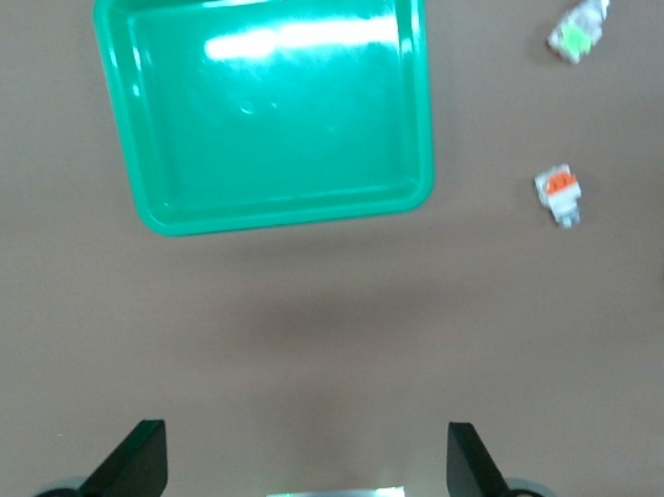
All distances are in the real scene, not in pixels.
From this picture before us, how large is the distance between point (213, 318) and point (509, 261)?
0.369 m

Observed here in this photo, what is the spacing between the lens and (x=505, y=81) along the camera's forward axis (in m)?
0.519

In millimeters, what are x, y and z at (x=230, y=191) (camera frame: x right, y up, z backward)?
(-116, 66, -553)

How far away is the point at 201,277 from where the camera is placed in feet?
1.908

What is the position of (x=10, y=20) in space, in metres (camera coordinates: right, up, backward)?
(-0.340, 0.242, -0.509)

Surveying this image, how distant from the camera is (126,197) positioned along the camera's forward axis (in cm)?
55.7

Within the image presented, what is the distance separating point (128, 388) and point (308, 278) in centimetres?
28.2

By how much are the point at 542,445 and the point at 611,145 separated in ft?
1.318

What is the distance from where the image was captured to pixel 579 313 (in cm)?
58.9

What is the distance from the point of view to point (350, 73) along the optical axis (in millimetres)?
519

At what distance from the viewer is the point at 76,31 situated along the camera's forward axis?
51.0 cm

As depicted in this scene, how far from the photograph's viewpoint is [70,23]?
20.03 inches

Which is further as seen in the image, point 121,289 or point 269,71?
point 121,289

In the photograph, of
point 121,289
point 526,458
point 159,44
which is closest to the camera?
point 159,44

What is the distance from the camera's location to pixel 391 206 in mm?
526

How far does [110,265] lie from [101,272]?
0.015 meters

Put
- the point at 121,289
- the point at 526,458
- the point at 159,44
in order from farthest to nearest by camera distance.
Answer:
the point at 526,458
the point at 121,289
the point at 159,44

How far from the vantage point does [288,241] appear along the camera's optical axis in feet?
1.865

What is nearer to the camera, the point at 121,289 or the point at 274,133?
the point at 274,133

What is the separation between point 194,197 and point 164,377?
0.791ft

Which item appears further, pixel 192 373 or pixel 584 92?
pixel 192 373

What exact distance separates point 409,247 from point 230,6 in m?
0.329

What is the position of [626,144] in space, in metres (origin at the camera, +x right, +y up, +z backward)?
(0.335, 0.118, -0.535)
